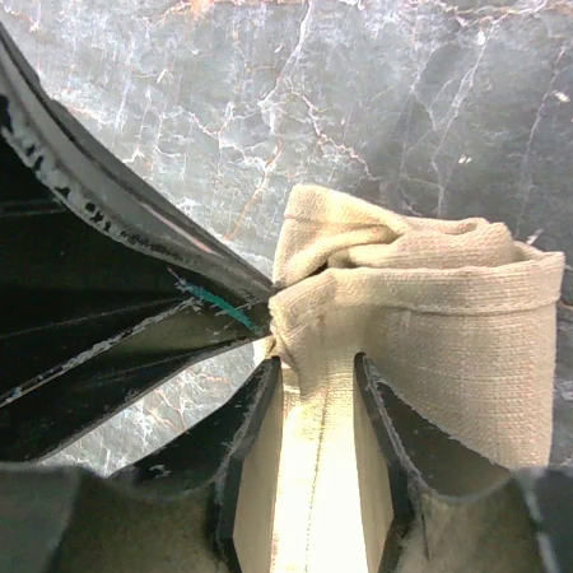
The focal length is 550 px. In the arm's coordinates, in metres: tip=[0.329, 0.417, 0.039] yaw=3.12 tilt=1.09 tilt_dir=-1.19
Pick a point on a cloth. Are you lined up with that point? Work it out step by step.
Cloth: pixel (418, 292)
Where the gripper would land, going straight down: (317, 369)
Offset right in the image: about 0.033 m
Offset up in the image: about 0.020 m
Image right, in the arm's axes = (cos(yaw), sin(yaw)) = (cos(3.12), sin(3.12)) = (-1.000, 0.022)
Image up, in the arm's axes = (-sin(yaw), cos(yaw)) = (-0.022, -1.000)
Move = offset right * image right + offset up * image up = 0.033 * (-1.000, 0.022) + 0.020 * (-0.022, -1.000) = (-0.033, -0.019) m
Goal = tip + move = (0.329, 0.417) + (-0.033, -0.019) = (0.296, 0.398) m
Distance to move = sqrt((-0.033)^2 + (-0.019)^2) = 0.038 m
Lined up (within 0.02 m)? 0.038 >= 0.02, so no
